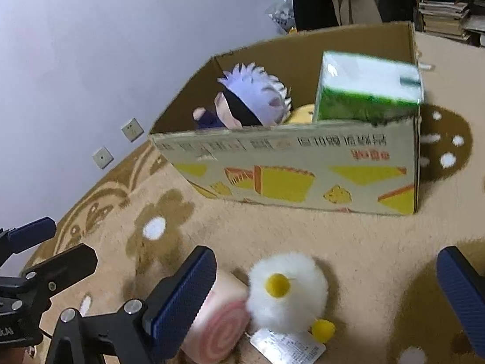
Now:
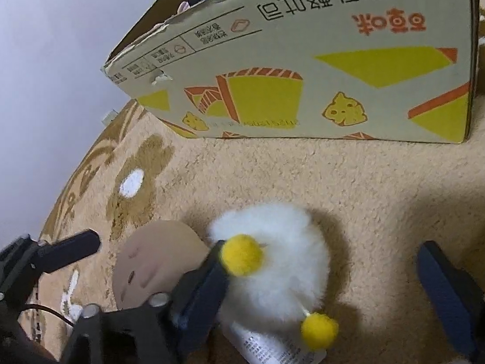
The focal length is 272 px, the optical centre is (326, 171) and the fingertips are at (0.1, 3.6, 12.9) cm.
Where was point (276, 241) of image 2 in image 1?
[297, 277]
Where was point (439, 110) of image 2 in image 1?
[397, 197]
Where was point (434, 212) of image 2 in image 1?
[393, 258]
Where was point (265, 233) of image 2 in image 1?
[290, 272]
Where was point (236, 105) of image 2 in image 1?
[262, 184]
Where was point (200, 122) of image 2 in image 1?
[227, 189]
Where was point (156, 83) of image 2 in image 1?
[200, 159]
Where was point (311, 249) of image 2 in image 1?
[318, 281]
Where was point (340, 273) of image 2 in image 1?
[333, 297]
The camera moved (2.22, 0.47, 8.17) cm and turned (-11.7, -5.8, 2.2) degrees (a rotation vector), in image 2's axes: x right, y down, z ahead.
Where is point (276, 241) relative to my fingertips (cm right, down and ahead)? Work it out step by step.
Same point in image 1: (297, 277)
Lens distortion: small
Without the rotation = (297, 277) rotated by (11.7, 5.8, -2.2) degrees = (328, 217)
Parallax in x = 328 − 276 = 52 px
Pixels from centre = 328 − 326 = 2 px
Depth = (focal length × move right − pixels from centre × move ahead) ÷ parallax = (272 × 2.22 − 2 × 8.17) ÷ 52 = (603.84 − 16.34) ÷ 52 = 587.5 ÷ 52 = 11.3 cm
Right of the camera ≈ -2.2 cm
Down from the camera ≈ 3.0 cm
Offset = (right, down, depth) − fingertips = (-2.2, 3.0, 11.3) − (0.1, 3.6, 12.9) = (-2.3, -0.6, -1.6) cm
Between the fingers? maybe
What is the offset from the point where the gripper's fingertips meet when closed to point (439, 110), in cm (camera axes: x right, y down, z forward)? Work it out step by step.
Same point in image 1: (397, 197)
Lens distortion: too large to triangulate
Depth ≈ 11.8 cm
Right of the camera ≈ 5.3 cm
Down from the camera ≈ -2.9 cm
Offset = (right, down, depth) − fingertips = (5.3, -2.9, 11.8) − (0.1, 3.6, 12.9) = (5.2, -6.5, -1.1) cm
Between the fingers? no
